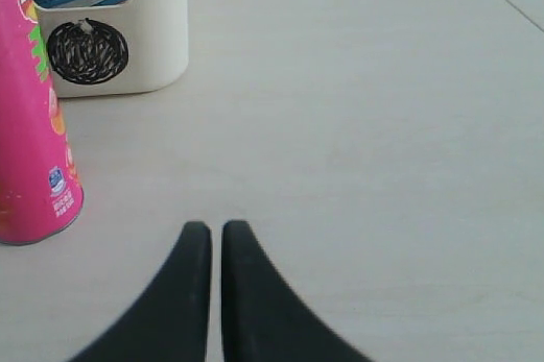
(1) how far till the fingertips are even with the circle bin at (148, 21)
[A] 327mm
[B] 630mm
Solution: [A]
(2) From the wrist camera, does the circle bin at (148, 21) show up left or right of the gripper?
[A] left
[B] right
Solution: [A]
